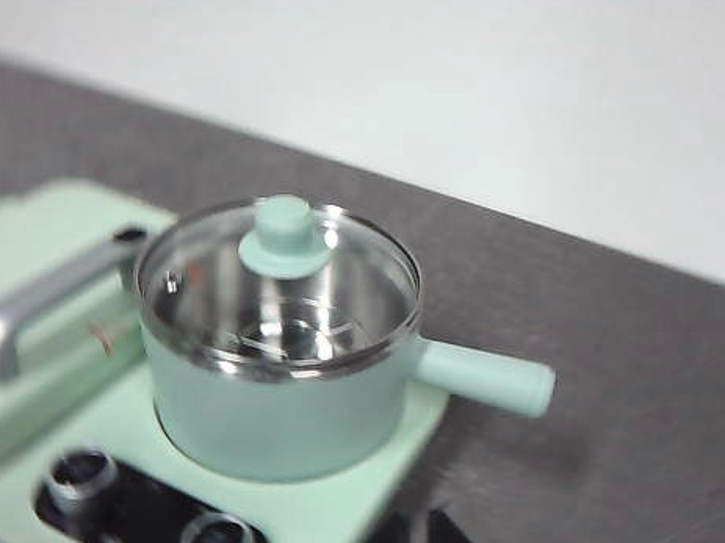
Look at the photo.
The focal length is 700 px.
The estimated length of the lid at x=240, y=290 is 153 mm.
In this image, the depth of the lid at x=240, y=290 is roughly 437 mm.
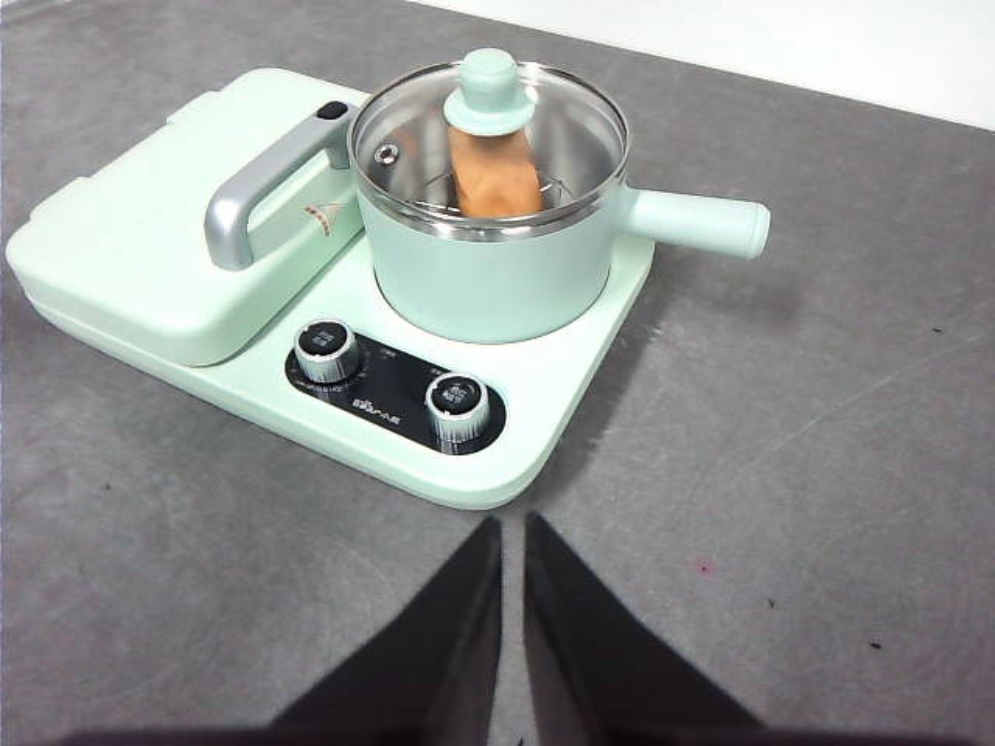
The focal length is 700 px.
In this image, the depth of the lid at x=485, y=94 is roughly 360 mm.
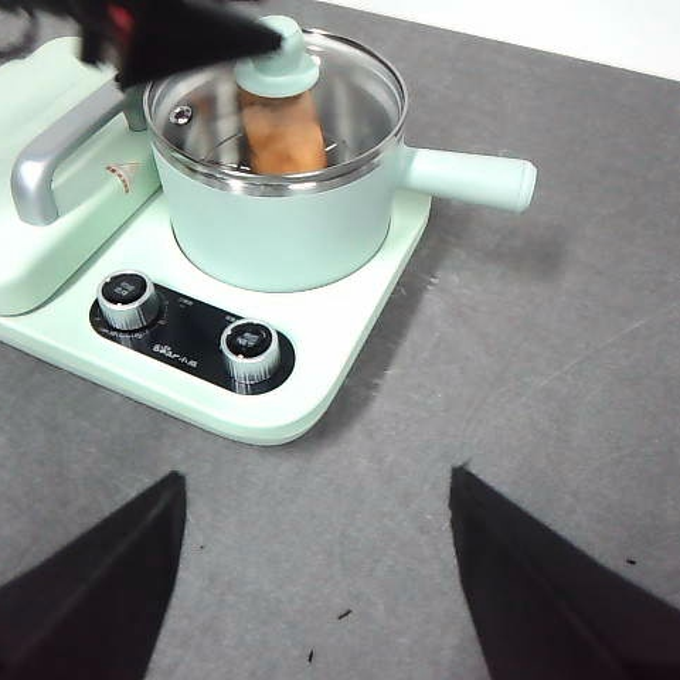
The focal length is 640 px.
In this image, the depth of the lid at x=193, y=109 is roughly 409 mm.
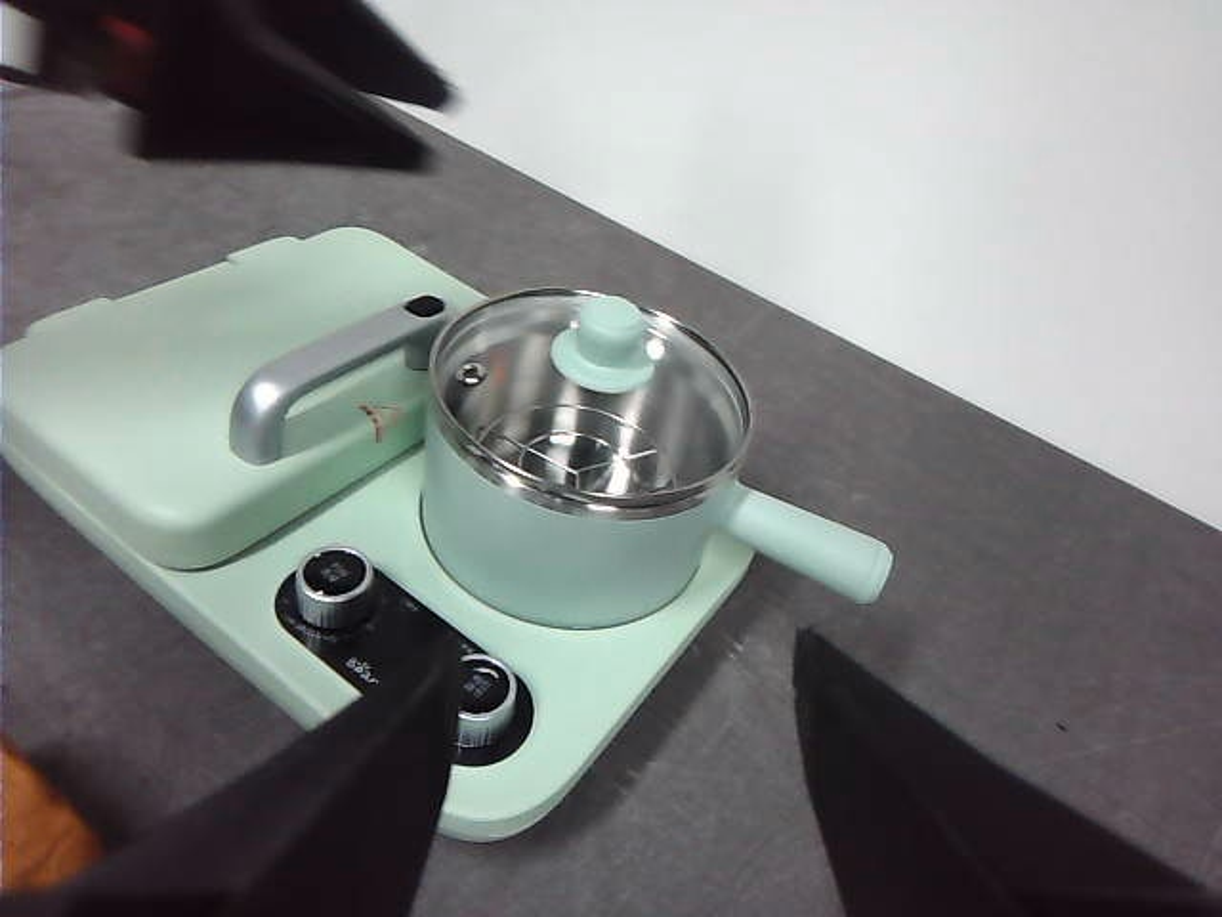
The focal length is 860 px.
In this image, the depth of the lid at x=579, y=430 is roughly 469 mm.
